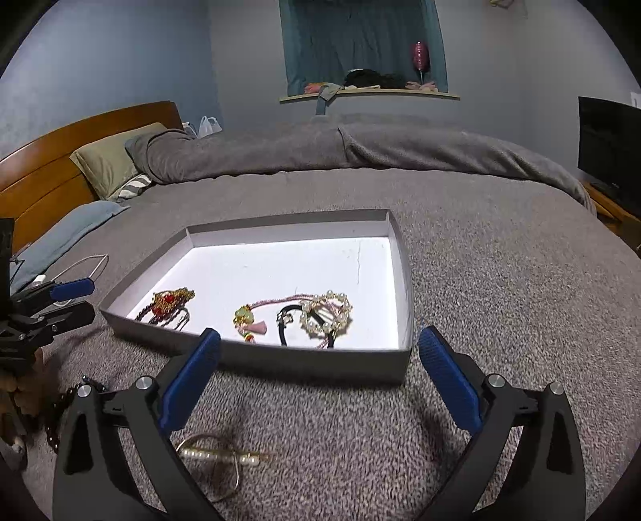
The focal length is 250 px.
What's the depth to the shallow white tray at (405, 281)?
7.1 inches or so.

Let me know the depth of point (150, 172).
36.8 inches from the camera.

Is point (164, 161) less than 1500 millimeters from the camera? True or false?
true

